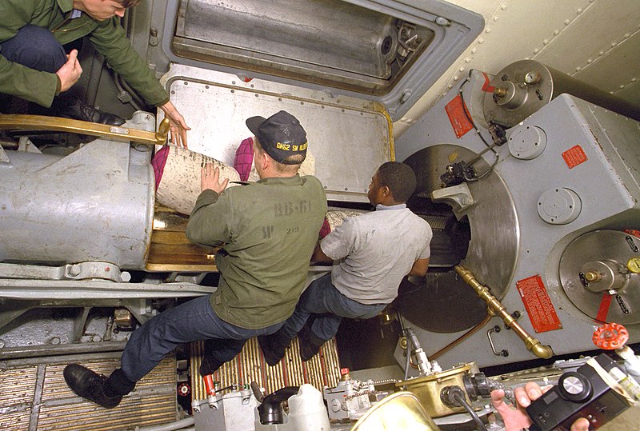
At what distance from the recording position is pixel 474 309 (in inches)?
89.0

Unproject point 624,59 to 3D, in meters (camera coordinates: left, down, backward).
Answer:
(-1.99, -1.02, -2.52)

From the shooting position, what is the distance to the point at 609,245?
1767mm

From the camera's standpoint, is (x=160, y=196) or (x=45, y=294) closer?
(x=45, y=294)

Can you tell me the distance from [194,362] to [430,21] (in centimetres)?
241

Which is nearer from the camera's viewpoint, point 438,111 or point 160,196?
point 160,196

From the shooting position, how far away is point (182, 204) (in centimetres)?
178

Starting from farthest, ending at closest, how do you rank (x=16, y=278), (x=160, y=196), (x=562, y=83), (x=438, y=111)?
(x=438, y=111), (x=562, y=83), (x=160, y=196), (x=16, y=278)

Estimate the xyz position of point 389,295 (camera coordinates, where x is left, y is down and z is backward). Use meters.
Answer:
(-0.38, 0.44, -2.11)

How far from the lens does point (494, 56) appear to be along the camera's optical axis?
237 centimetres

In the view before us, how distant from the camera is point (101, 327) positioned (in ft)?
7.34

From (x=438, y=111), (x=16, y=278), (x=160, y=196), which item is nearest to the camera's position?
(x=16, y=278)

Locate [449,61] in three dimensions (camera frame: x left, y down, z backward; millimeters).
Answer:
(-812, -965, -2420)

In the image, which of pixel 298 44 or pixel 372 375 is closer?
pixel 298 44

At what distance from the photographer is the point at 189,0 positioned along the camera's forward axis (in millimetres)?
2121

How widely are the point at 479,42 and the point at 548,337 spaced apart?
168 centimetres

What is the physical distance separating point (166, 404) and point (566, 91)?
289cm

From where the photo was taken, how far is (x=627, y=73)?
8.66 feet

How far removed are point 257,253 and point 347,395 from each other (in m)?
0.68

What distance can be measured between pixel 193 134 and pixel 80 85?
662 millimetres

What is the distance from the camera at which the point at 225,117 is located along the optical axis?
89.5 inches

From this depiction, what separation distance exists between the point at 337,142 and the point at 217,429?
5.81ft

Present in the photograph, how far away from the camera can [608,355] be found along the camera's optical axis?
109 cm
